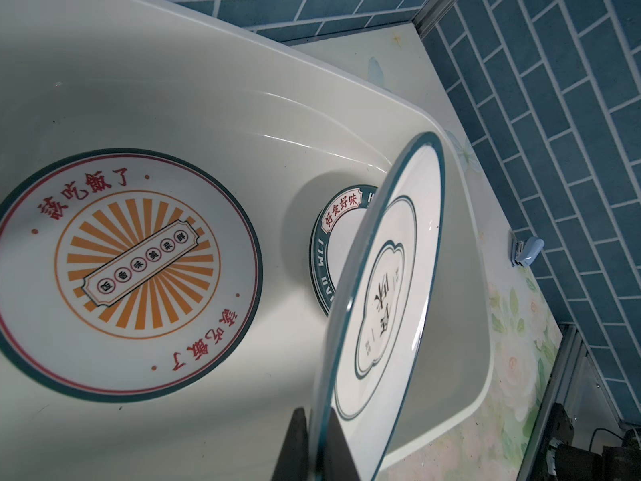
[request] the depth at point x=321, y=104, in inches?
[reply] 11.8 in
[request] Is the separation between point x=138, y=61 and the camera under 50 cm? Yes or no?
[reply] yes
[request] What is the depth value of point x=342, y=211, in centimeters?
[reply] 33.6 cm
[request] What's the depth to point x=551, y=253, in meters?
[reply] 0.630 m
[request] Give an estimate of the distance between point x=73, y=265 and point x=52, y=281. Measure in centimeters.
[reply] 1.5 cm
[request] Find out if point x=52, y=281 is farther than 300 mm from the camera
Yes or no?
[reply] no
